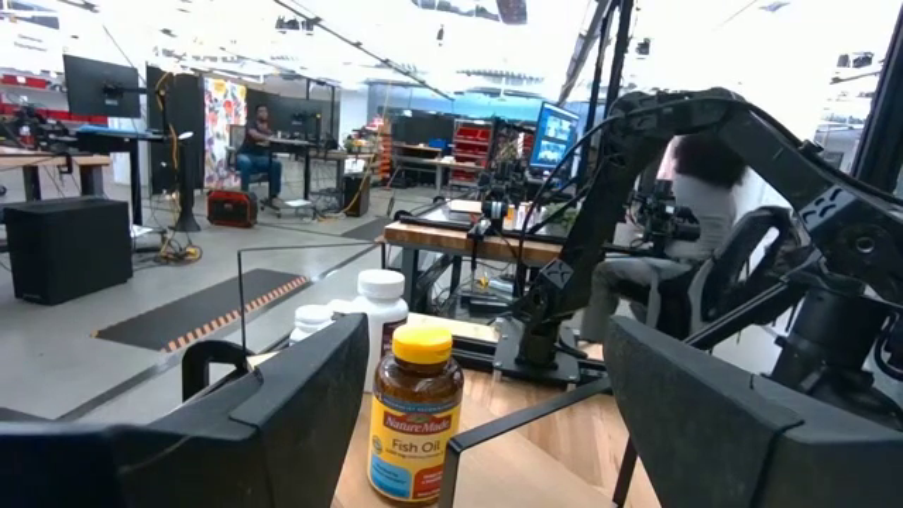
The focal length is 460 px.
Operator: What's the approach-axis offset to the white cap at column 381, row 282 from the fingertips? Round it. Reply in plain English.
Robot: The white cap at column 381, row 282: 37 cm.
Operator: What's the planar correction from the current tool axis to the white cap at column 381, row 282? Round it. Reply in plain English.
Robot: It's 9 cm to the left and 14 cm down.
